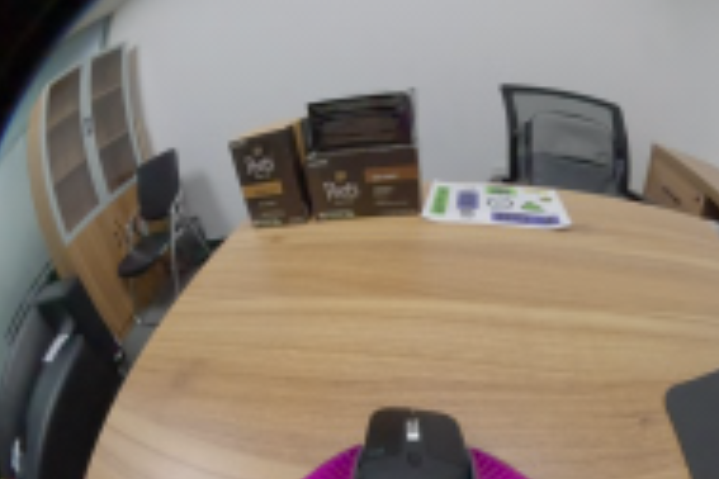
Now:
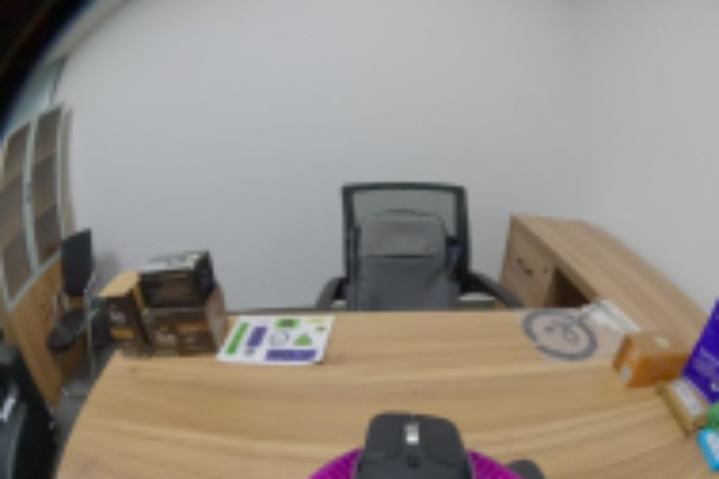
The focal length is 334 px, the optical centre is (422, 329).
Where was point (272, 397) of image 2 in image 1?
[525, 258]
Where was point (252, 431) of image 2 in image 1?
[518, 295]
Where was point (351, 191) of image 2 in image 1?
[511, 91]
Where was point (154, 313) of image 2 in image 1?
[327, 156]
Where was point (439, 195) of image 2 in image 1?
[597, 109]
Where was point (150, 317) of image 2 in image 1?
[320, 161]
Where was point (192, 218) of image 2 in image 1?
hidden
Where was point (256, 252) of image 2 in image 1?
hidden
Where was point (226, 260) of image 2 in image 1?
hidden
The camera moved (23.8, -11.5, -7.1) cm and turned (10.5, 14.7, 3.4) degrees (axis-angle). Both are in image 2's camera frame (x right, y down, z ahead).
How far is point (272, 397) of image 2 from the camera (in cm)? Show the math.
In image 1: (525, 258)
Lens distortion: too large to triangulate
Depth by eye ≈ 44.7 cm
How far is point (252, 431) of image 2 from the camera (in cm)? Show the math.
In image 1: (518, 295)
Lens distortion: too large to triangulate
Depth by eye ≈ 39.3 cm
